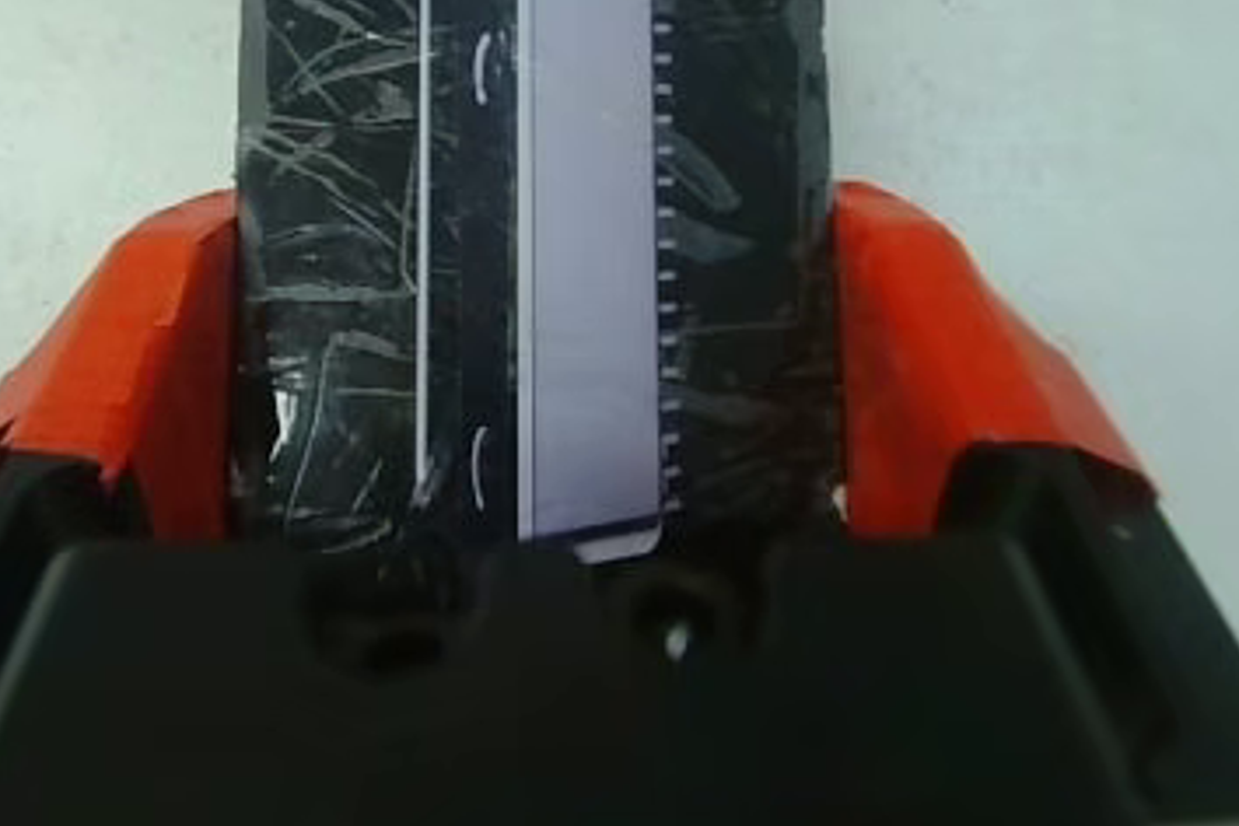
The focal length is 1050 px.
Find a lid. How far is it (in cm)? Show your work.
Pixel: (523, 99)
Edge pixels: (246, 36), (820, 36)
Span in pixels = 820 − 246 = 574 px
Real span ≈ 6.0 cm
Distance from the camera = focal length × real span / span in pixels = 1050 × 6.0 / 574 = 11.0 cm
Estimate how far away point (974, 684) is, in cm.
5.3
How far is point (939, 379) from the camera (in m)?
0.088
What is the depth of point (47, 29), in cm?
13.7
